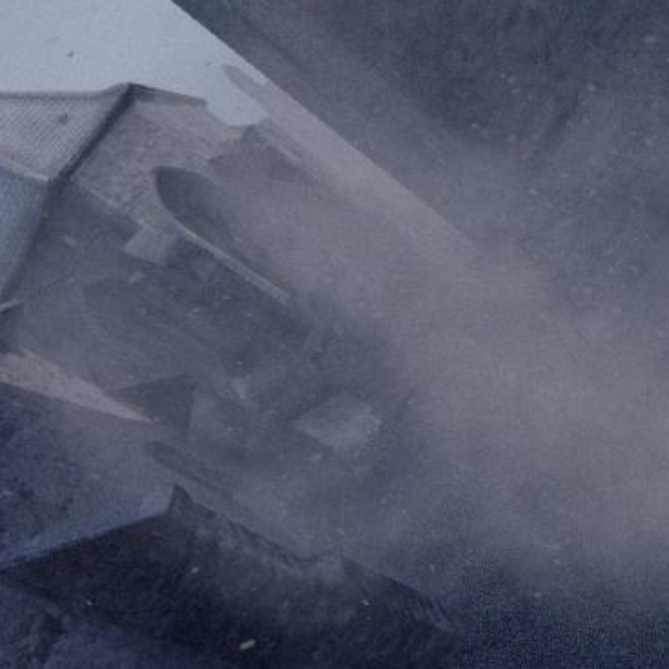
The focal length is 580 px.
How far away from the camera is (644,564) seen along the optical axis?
4611mm

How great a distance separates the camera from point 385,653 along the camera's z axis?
5797 millimetres

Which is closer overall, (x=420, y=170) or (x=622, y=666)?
(x=622, y=666)

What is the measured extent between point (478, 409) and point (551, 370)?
127cm

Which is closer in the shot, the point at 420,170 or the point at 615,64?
the point at 615,64

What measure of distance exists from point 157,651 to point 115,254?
814cm

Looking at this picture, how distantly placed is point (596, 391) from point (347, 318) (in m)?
6.96

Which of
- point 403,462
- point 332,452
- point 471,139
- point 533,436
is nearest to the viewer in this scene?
point 471,139

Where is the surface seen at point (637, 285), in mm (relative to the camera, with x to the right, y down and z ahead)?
(3440, -517, 6658)

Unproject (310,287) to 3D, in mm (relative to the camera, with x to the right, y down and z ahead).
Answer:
(-502, -941, 13273)

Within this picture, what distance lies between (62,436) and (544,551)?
7022mm

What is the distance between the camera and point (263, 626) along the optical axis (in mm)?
5513

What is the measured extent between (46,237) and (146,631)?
8.33m

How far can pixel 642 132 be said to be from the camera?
20.9 ft

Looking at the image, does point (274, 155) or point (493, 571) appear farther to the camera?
point (274, 155)

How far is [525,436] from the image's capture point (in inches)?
301

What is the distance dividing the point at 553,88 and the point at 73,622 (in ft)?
22.4

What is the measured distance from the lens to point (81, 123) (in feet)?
39.8

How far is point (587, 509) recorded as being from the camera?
592 centimetres

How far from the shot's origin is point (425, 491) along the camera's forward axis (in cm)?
937

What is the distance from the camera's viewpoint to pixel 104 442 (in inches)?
371

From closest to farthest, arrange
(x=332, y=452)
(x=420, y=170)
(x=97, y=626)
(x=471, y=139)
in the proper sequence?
(x=97, y=626), (x=471, y=139), (x=420, y=170), (x=332, y=452)

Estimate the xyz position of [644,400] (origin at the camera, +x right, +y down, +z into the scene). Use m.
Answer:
(3.24, 0.71, 5.92)
